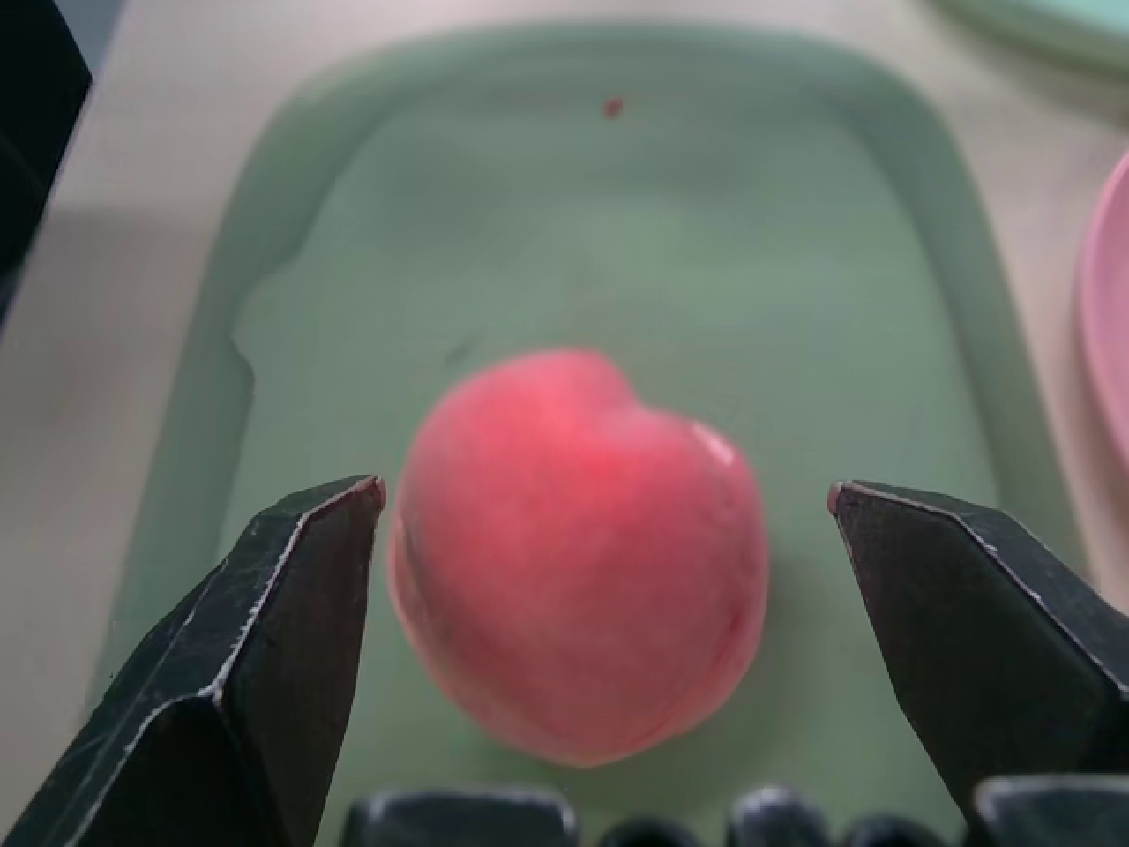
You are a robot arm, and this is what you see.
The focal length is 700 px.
Question: the pink peach how wide
Report lengths in cm. No need to be exact.
Answer: 6 cm

Question: Which of these is closer to the viewer: the pink plate or the pink peach?
Answer: The pink peach

Question: Quick check: how far is the pink peach near (577, 569) from the pink plate near (1099, 343), in cm? No need to be exact.
Answer: 14 cm

